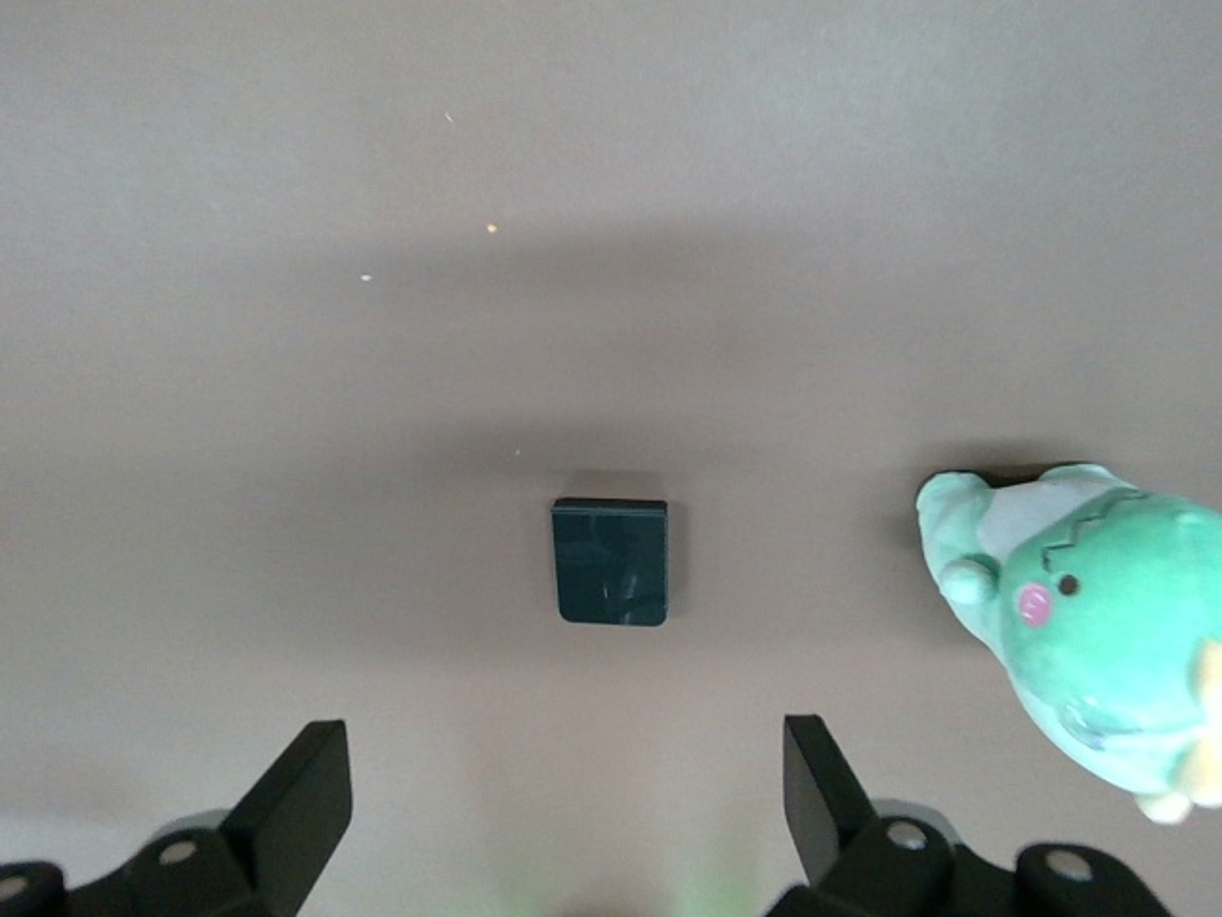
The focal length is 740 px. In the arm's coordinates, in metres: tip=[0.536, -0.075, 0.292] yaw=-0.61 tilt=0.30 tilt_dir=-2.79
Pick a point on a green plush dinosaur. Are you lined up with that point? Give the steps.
Green plush dinosaur: pixel (1083, 574)
Spot straight below the gripper: (677, 390)
Gap right in the image ≈ 0.169 m
Gap up in the image ≈ -0.027 m
Image right, in the arm's axes = (cos(yaw), sin(yaw)) = (cos(-0.61), sin(-0.61)) = (0.820, -0.573)
Image up, in the arm's axes = (-sin(yaw), cos(yaw)) = (0.573, 0.820)
Move = gap right × image right + gap up × image up = 0.169 × (0.820, -0.573) + (-0.027) × (0.573, 0.820) = (0.123, -0.119) m
Target = tip + move = (0.536, -0.075) + (0.123, -0.119) = (0.659, -0.194) m
Distance to move = √(0.123² + (-0.119)²) = 0.171 m
Lined up (within 0.02 m)? 0.171 ≥ 0.02, so no
